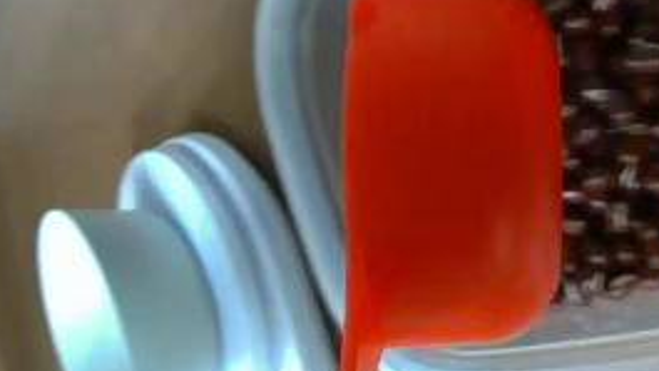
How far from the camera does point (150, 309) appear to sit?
34.3 centimetres

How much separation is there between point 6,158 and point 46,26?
253mm

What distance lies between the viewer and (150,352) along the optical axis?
0.34 meters

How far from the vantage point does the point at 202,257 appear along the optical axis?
36.5 centimetres

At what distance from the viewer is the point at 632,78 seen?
0.16 metres

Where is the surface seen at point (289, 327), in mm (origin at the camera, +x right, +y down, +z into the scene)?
(-17, 60, 349)

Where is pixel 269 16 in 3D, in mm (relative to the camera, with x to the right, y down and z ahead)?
(-15, -43, 205)

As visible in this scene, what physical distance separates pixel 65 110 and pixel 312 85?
46.4cm

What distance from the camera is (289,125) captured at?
21.2cm

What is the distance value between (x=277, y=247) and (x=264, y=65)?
153 millimetres

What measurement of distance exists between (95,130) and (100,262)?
10.19 inches

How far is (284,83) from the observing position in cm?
21.0

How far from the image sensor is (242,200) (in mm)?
358

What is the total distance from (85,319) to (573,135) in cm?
32.7

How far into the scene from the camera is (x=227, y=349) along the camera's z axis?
1.199 ft

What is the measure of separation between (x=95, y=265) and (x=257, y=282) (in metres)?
0.07

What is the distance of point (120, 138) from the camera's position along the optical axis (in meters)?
0.54

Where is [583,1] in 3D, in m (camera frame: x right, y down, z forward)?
(0.052, -0.037, 0.161)
